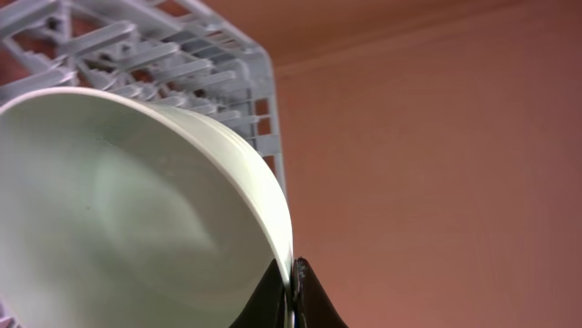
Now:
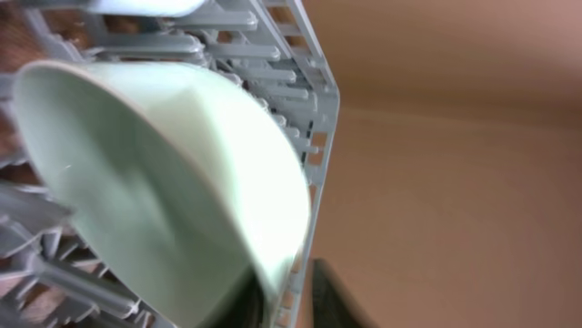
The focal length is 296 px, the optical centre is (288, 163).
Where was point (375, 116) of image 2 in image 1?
[324, 62]
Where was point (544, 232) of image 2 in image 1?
[531, 122]
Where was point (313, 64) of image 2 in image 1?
[211, 28]
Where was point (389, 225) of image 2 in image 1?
[373, 168]
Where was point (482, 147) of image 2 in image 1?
[442, 55]
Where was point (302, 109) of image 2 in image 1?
[233, 81]
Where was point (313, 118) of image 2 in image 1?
[249, 87]
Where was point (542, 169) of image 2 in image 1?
[511, 55]
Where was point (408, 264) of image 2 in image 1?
[403, 201]
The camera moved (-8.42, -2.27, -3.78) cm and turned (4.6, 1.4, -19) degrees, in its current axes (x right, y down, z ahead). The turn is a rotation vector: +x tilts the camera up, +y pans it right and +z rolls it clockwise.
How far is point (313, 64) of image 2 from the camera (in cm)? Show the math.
Same point in image 1: (211, 28)
Lens distortion: small
Without the rotation = (211, 28) rotated by (-4.6, -1.4, 19) degrees = (249, 37)
Disparity in x = 249 − 313 = -64 px
Pixels from centre = 249 − 288 = -39 px
Depth = (focal length × move right − pixels from centre × move ahead) / disparity = (296 × (-8.42) − (-39) × (-3.78)) / (-64) = (-2492.32 − 147.42) / (-64) = -2639.74 / (-64) = 41.2 cm
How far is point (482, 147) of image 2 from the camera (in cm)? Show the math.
Same point in image 1: (442, 55)
Lens distortion: small
Without the rotation = (442, 55) rotated by (-4.6, -1.4, 19) degrees = (452, 134)
Disparity in x = 452 − 482 = -30 px
Pixels from centre = 452 − 288 = 164 px
Depth = (focal length × move right − pixels from centre × move ahead) / disparity = (296 × (-8.42) − 164 × (-3.78)) / (-30) = (-2492.32 − (-619.92)) / (-30) = -1872.4 / (-30) = 62.4 cm
